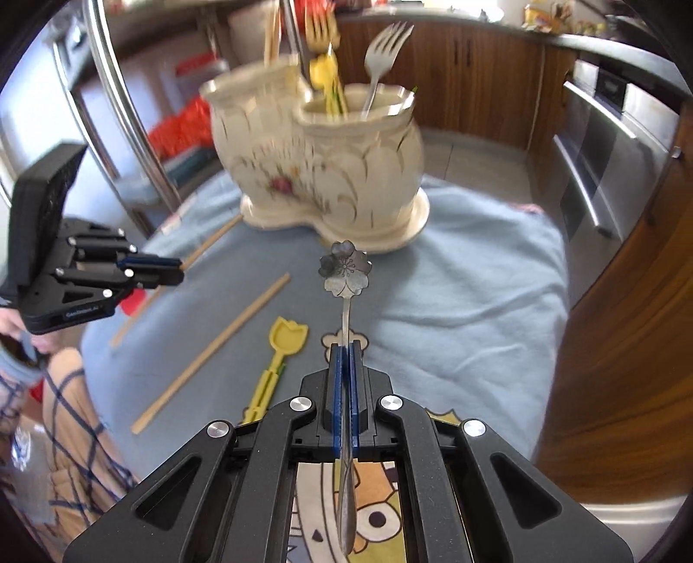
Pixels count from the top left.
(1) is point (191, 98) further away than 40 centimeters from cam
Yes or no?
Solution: yes
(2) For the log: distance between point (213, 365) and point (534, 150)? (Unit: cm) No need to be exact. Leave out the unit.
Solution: 147
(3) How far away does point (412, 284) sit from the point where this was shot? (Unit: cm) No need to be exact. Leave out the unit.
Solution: 20
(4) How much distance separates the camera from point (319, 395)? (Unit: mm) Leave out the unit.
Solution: 88
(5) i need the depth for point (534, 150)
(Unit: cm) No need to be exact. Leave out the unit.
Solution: 95
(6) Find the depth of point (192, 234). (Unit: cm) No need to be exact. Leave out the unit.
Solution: 26
